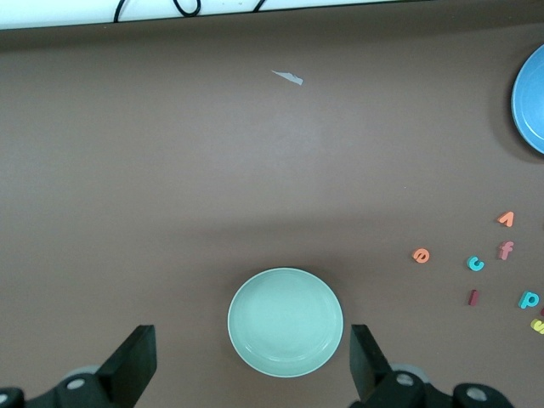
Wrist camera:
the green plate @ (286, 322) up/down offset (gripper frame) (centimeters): down 18
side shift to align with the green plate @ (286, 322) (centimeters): right 3
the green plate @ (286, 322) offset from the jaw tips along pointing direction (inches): 16
